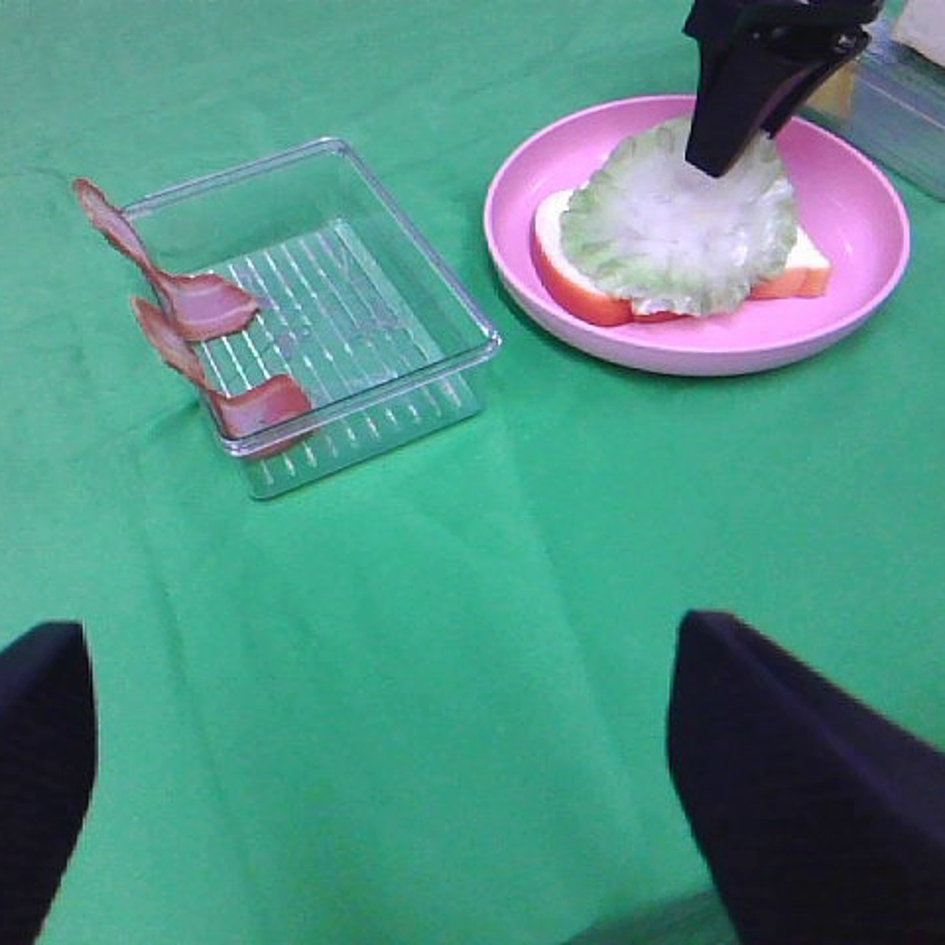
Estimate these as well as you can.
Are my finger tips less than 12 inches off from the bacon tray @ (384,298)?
no
